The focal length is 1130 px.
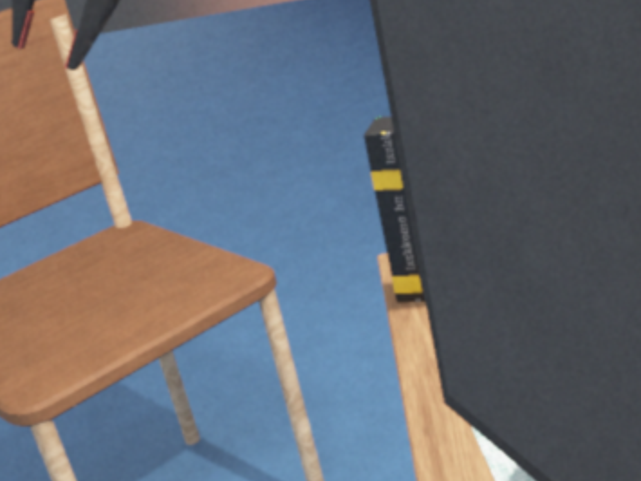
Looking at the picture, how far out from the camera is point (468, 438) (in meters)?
0.822

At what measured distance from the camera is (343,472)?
200.0 cm

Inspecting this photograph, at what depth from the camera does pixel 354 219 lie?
2960 millimetres

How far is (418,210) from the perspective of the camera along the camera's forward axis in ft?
1.848

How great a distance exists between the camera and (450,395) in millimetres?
611

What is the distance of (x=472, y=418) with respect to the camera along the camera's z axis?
0.596 metres

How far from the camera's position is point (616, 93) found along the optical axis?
37.4 centimetres
